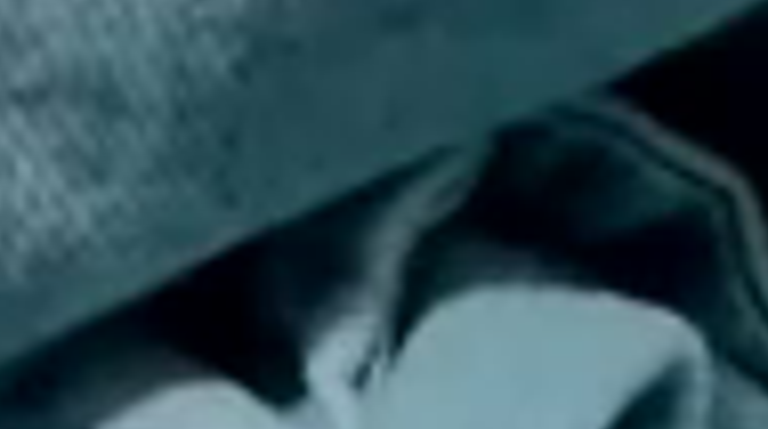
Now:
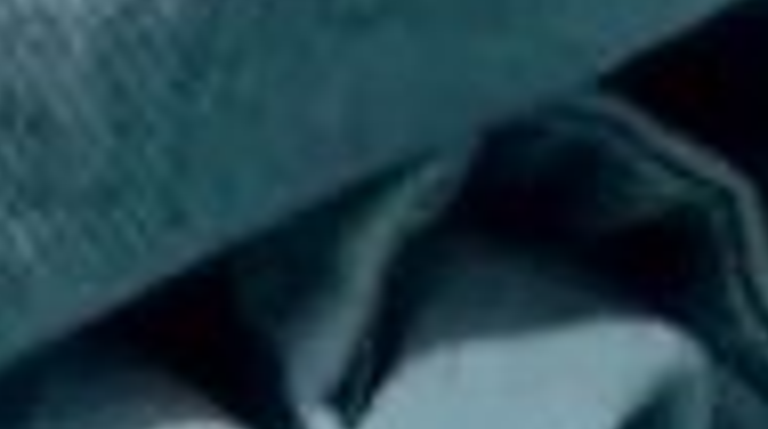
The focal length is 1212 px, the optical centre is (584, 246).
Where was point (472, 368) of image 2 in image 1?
moved
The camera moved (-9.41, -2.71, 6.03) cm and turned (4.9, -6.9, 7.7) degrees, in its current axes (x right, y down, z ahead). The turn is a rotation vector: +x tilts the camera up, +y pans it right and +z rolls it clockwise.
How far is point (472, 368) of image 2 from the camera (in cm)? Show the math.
In image 1: it moved, so can't triangulate
Estimated depth ≈ 8.7 cm
